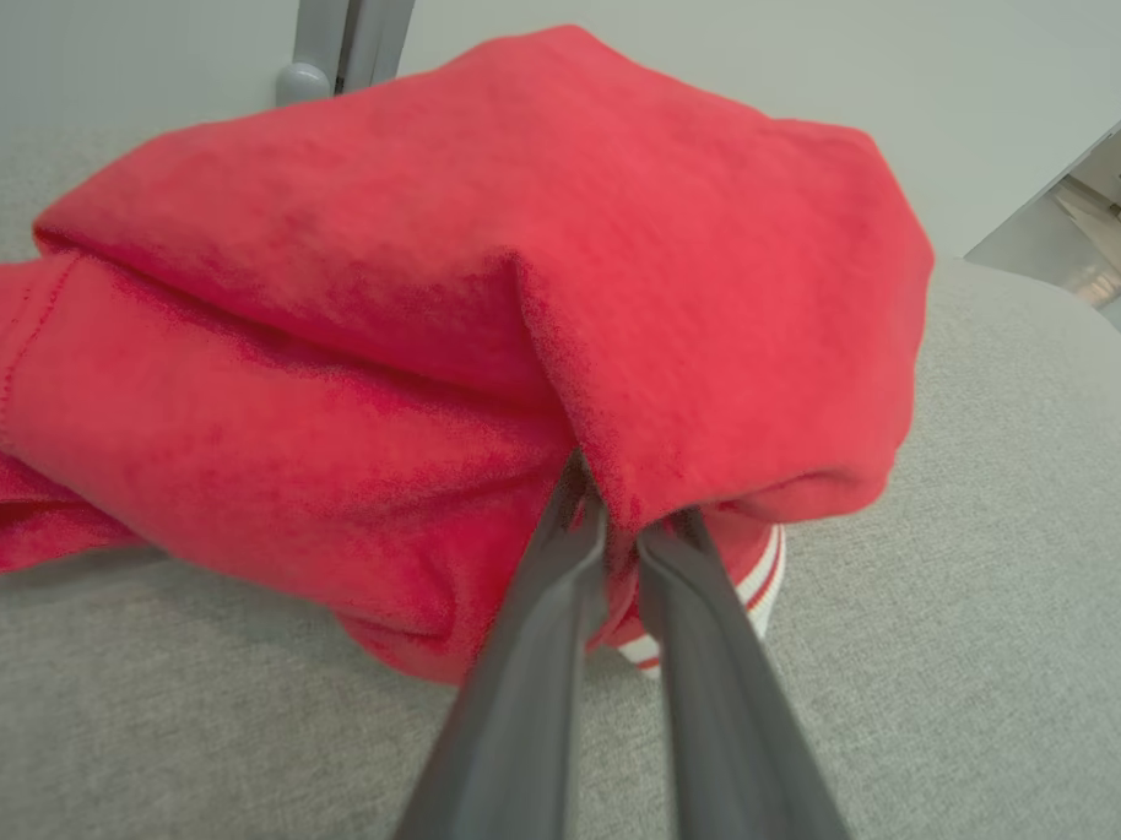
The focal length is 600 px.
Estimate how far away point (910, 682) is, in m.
0.203
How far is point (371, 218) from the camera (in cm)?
11.1
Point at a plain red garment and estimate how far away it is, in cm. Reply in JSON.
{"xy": [509, 259], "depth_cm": 9.8}
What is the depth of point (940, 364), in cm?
35.9
